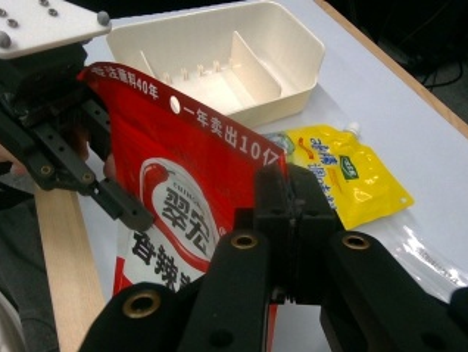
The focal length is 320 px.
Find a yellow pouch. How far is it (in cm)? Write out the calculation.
Location: (365, 193)
Endpoints: (305, 127), (382, 215)
Apparent size = sqrt((382 - 305)^2 + (215 - 127)^2) = 117 px
Real size: about 14.2 cm
Distance from the camera = focal length * real size / apparent size = 320 * 14.2 / 117 = 38.8 cm
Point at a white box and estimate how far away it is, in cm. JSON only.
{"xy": [236, 53], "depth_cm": 44.5}
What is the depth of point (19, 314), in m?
0.29
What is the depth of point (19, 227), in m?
0.35
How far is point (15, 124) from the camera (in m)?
0.19
